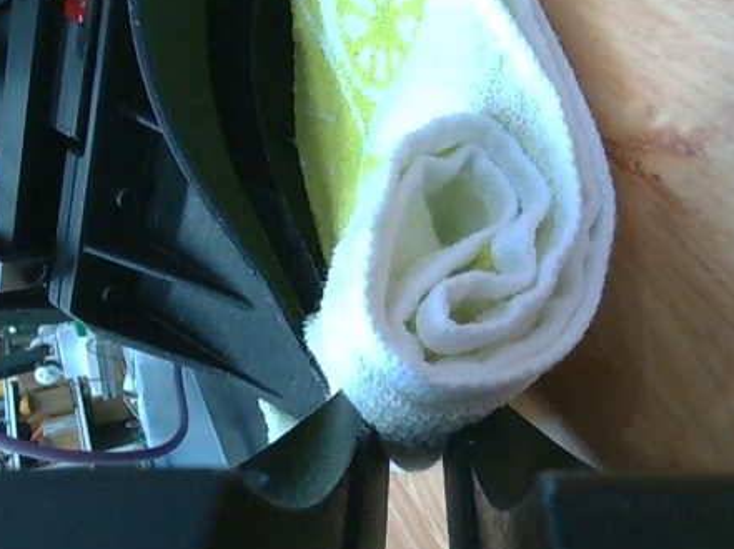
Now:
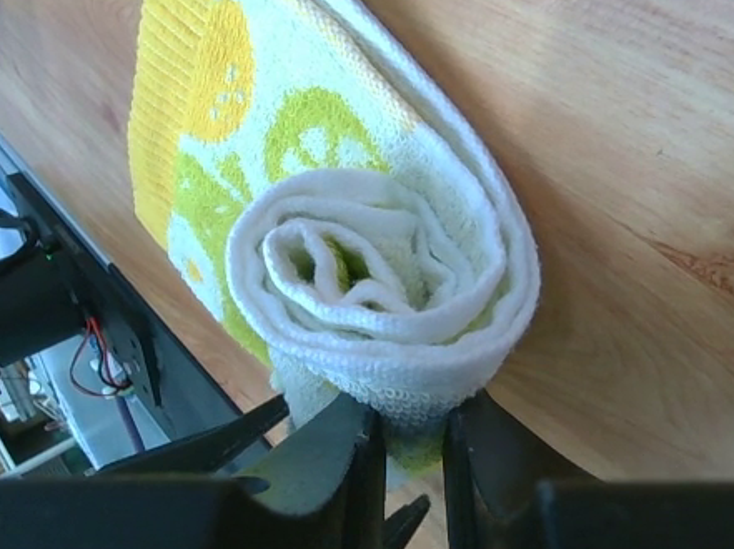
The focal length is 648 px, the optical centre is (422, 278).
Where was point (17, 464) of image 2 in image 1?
[94, 451]
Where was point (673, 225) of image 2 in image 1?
[601, 113]
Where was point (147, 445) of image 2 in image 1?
[187, 411]
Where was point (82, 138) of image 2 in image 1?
hidden
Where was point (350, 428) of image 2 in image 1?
on the gripper
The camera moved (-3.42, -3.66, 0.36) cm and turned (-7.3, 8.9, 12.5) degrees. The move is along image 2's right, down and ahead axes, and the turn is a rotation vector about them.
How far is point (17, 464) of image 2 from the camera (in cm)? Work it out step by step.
In image 1: (94, 451)
Lens distortion: small
Corrected for the turn = (94, 451) rotated by (7.3, -8.9, -12.5) degrees = (11, 458)
Disparity in x = 11 - 17 = -6 px, too small to triangulate
Estimated depth ≈ 411.2 cm
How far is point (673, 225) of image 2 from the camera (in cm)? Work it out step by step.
In image 1: (601, 113)
Lens distortion: small
Corrected for the turn = (601, 113) rotated by (7.3, -8.9, -12.5) degrees = (453, 3)
Disparity in y = 3 - 225 = -222 px
Pixels from centre = 3 - 278 = -275 px
Depth = (focal length · move down - pixels from centre · move ahead) / disparity = (648 · (-3.66) - (-275) · 0.36) / (-222) = (-2371.68 - (-99)) / (-222) = -2272.68 / (-222) = 10.2 cm
